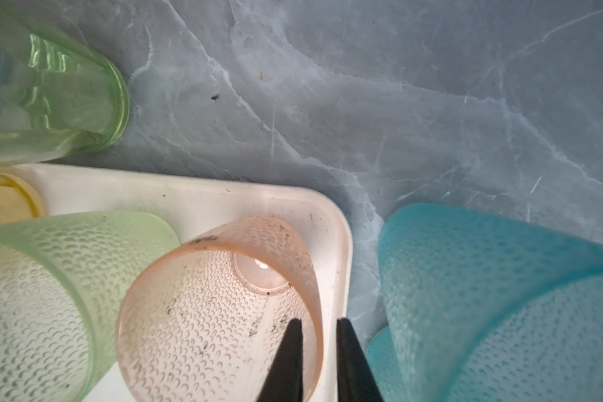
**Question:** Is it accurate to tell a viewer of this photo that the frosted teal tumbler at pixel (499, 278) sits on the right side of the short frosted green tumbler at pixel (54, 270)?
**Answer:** yes

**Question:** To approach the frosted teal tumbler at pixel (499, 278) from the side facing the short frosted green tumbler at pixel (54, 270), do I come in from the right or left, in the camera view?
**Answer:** left

